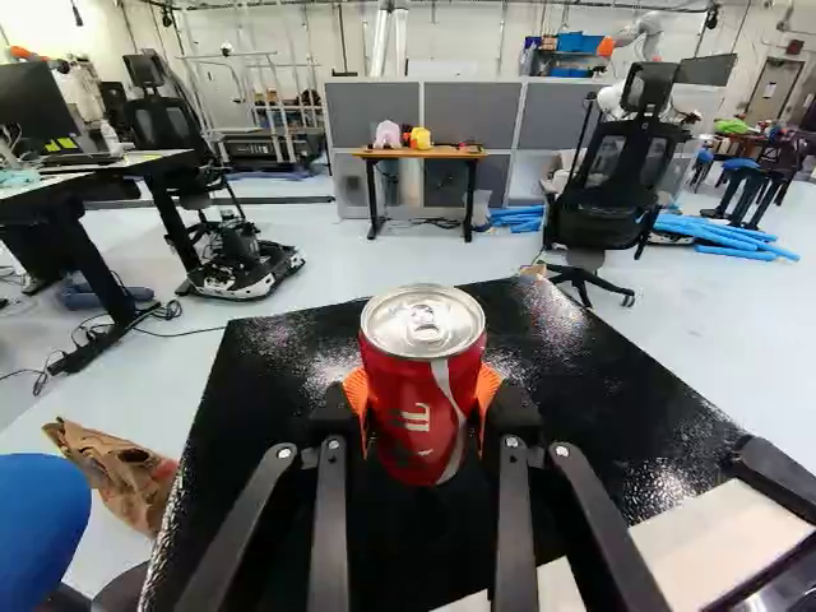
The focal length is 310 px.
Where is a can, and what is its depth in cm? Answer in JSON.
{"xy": [421, 330], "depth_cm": 12.9}
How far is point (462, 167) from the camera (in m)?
2.77
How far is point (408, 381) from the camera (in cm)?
12.5
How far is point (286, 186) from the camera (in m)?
4.30
